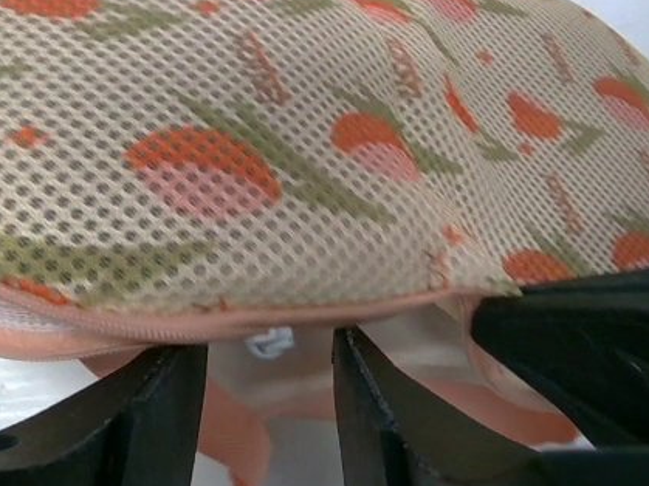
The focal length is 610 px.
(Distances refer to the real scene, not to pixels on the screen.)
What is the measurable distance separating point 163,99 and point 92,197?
28mm

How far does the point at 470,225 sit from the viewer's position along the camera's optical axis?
0.164 metres

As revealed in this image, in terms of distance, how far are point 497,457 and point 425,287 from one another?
0.069 m

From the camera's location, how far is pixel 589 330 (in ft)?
0.437

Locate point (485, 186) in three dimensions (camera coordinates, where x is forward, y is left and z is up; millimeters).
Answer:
(177, -46, 16)

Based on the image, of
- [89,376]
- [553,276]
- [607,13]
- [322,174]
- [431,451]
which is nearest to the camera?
[431,451]

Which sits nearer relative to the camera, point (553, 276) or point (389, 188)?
point (389, 188)

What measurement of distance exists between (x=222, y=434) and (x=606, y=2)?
10.88 inches

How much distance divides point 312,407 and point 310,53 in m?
0.125

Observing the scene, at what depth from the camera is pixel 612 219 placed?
0.653 ft

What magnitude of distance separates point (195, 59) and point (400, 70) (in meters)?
0.061

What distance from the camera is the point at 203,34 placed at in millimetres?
138

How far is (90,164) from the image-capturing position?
115mm

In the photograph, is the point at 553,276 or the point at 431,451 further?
the point at 553,276

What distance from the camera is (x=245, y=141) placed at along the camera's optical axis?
0.129 m

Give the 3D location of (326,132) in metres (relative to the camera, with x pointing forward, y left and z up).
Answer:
(0.141, 0.000, 0.025)

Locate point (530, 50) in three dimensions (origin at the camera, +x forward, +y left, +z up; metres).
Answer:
(0.221, -0.073, 0.069)

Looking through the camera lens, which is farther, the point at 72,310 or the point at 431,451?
the point at 72,310

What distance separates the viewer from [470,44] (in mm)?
209

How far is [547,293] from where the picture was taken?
0.478ft

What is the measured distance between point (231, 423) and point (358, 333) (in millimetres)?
90

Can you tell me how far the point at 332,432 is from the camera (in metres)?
0.220

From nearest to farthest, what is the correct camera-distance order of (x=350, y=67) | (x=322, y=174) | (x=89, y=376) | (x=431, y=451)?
(x=431, y=451) → (x=322, y=174) → (x=350, y=67) → (x=89, y=376)
